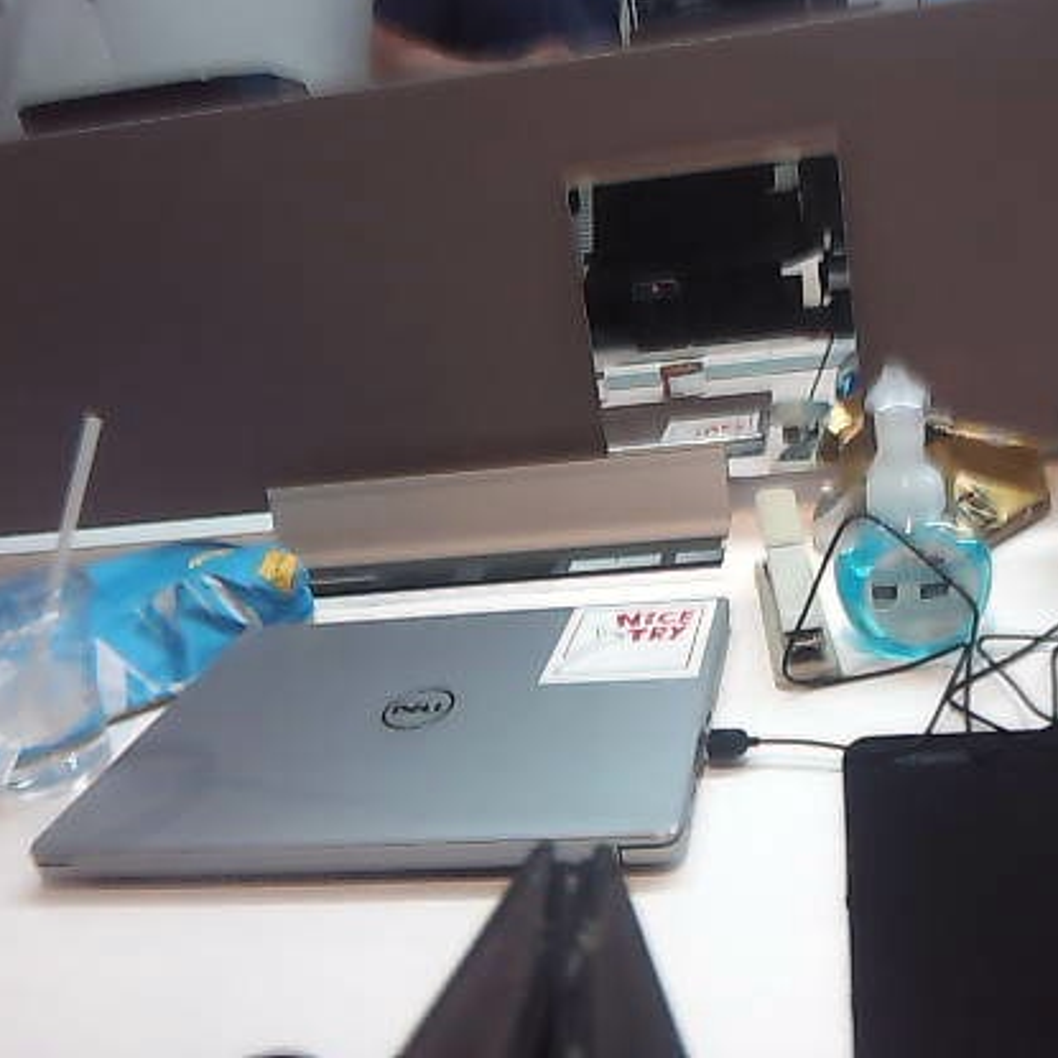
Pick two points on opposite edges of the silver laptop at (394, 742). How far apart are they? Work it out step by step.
True span ~ 32.1 cm
Edges: (122, 754), (705, 730)
Apparent span = sqrt((705 - 122)**2 + (754 - 730)**2) = 583 px
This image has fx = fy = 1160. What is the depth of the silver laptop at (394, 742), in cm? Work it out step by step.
Depth = focal length * true span / apparent span = 1160 * 32.1 / 583 = 63.9 cm
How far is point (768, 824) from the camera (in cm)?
53.6
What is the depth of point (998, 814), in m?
0.516
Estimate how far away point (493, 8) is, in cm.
217.4
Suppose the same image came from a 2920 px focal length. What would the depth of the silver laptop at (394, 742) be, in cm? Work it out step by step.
Depth = focal length * true span / apparent span = 2920 * 32.1 / 583 = 160.8 cm
